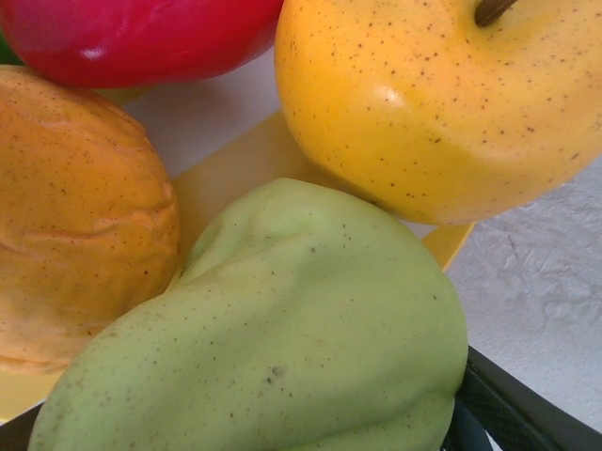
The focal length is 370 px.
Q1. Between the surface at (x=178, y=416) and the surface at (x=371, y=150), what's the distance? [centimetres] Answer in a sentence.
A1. Between the surface at (x=178, y=416) and the surface at (x=371, y=150), the distance is 5.4 cm.

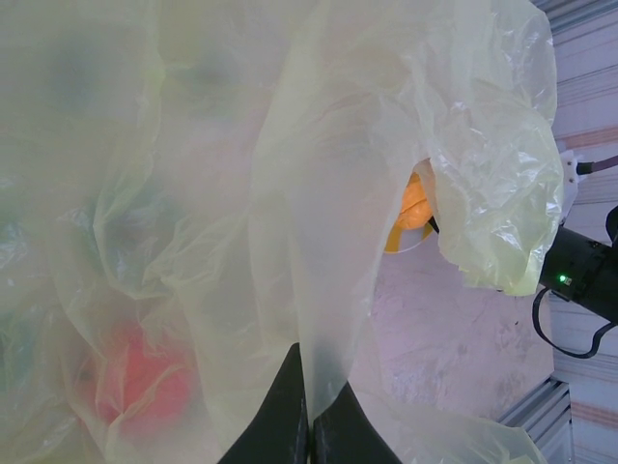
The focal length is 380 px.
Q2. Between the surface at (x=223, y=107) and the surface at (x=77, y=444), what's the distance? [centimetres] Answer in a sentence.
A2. Between the surface at (x=223, y=107) and the surface at (x=77, y=444), the distance is 24.7 cm.

